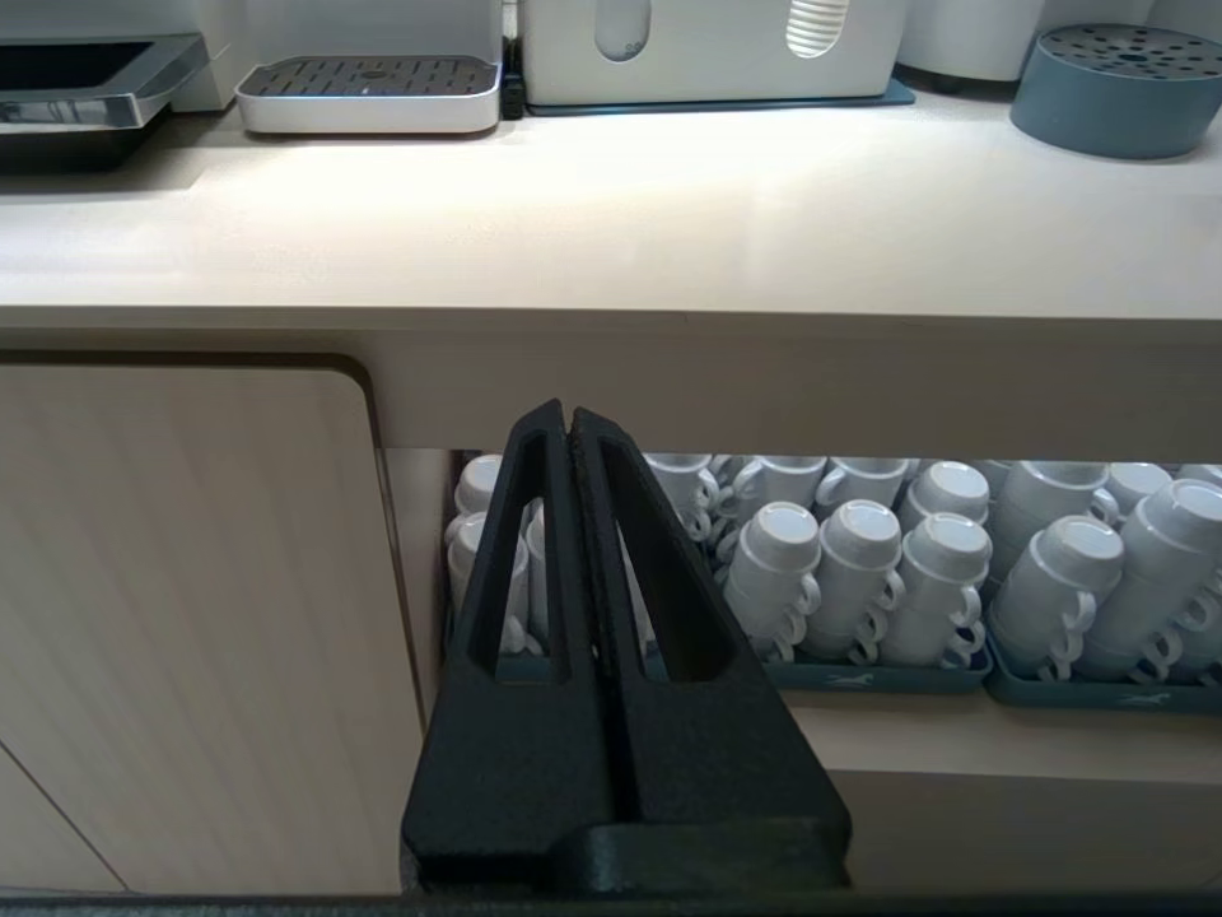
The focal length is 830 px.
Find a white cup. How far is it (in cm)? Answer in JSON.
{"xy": [866, 479], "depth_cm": 76.3}
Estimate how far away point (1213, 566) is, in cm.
69.2
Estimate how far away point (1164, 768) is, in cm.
75.1
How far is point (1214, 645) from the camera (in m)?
0.761
